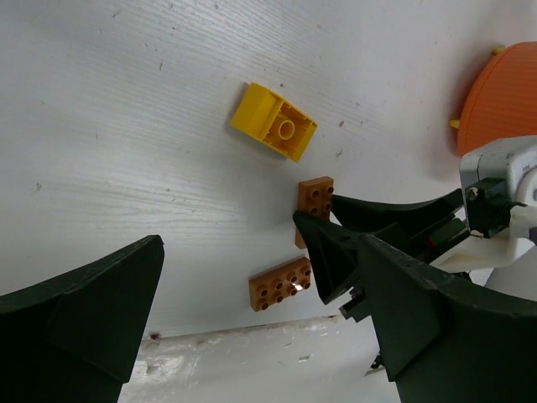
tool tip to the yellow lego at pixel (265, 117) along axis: 0.098 metres
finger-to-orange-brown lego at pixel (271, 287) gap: 0.159 metres
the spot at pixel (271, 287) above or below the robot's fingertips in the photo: below
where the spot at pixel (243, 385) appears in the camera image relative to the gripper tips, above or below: below
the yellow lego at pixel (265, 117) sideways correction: 0.003 metres to the right
